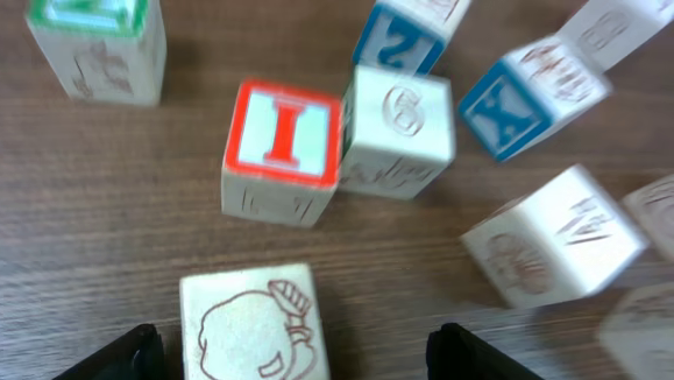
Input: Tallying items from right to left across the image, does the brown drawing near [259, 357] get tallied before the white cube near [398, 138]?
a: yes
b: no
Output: b: no
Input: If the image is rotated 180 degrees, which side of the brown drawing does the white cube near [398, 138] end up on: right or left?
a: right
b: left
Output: b: left
